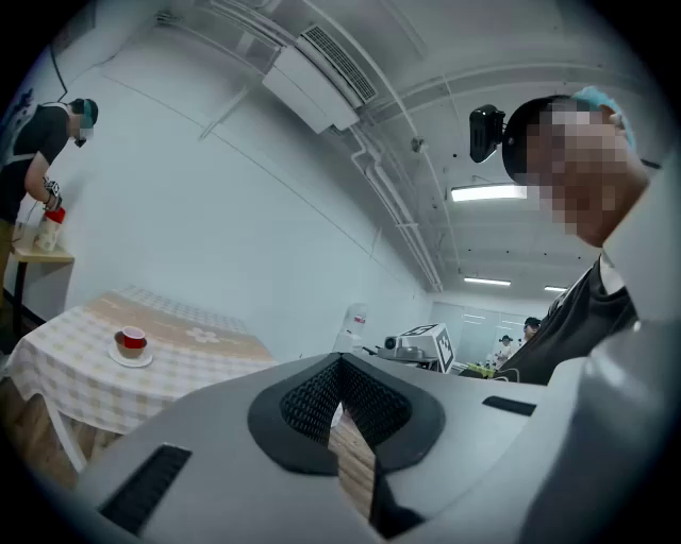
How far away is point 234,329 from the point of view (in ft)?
3.215

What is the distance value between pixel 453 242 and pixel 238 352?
133.15 inches

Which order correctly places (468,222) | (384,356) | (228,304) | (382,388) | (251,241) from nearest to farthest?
(382,388) < (384,356) < (228,304) < (251,241) < (468,222)

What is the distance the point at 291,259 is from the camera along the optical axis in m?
1.628

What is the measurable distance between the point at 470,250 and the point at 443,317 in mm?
2034

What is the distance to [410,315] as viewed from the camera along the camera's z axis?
3885 millimetres

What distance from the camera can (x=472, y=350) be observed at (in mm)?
3264

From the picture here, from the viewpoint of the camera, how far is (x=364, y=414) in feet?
0.230

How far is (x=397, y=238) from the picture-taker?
3.154m

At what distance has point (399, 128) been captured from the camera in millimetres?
1673

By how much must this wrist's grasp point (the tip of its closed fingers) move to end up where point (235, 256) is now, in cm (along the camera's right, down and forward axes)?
(-90.7, -19.5, 114.2)

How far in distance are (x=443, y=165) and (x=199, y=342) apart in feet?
10.666

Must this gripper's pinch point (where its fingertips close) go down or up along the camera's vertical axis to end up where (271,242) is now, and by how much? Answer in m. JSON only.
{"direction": "up", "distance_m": 0.344}

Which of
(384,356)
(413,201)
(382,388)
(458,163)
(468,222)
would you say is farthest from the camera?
(468,222)

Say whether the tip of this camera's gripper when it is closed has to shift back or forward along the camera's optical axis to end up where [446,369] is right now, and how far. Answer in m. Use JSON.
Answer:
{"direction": "forward", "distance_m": 0.062}

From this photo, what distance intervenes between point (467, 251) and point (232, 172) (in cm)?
504.4

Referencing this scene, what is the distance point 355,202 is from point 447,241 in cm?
290.0

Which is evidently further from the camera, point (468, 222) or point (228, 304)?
point (468, 222)

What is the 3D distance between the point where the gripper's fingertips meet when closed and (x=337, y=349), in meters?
2.187

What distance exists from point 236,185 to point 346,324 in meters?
2.063

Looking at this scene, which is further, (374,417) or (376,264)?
(376,264)

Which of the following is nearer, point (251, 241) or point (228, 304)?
point (228, 304)

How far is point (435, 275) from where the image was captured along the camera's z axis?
11.725 feet

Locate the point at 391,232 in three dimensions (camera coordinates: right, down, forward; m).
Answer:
(0.992, -0.787, 2.969)

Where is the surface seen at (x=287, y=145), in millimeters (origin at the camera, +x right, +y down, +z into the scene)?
(-574, -1427, 1467)

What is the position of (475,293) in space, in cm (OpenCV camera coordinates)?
(387.2, 60.0, 378.7)

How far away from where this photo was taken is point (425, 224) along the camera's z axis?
9.586 ft
